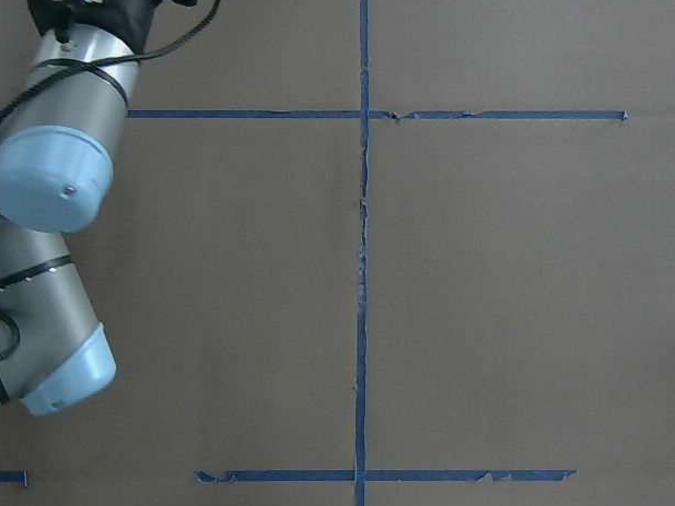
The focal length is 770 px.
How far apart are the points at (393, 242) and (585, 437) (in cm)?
28.3
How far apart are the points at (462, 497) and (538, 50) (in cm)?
52.1
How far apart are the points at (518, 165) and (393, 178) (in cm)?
14.5
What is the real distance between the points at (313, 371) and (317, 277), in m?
0.10
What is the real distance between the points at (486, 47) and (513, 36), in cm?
3.7
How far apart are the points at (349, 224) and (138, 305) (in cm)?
24.2
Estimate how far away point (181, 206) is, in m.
0.86
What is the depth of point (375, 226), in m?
0.85
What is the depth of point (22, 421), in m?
0.77
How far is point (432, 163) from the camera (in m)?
0.88
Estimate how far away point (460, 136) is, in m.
0.89
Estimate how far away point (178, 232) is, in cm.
84.6
